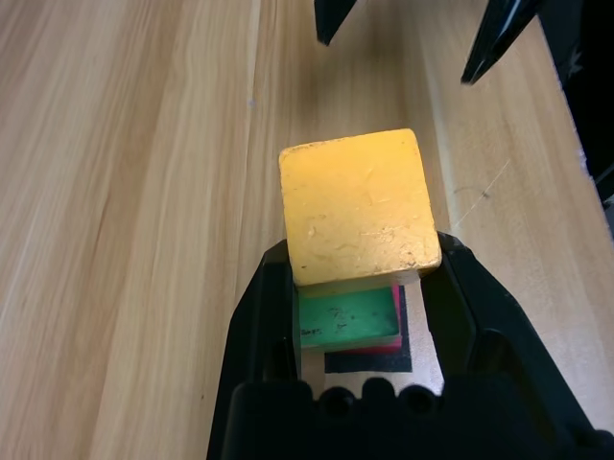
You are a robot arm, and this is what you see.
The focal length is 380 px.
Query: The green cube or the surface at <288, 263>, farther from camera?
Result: The green cube
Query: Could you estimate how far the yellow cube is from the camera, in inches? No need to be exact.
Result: About 4 inches
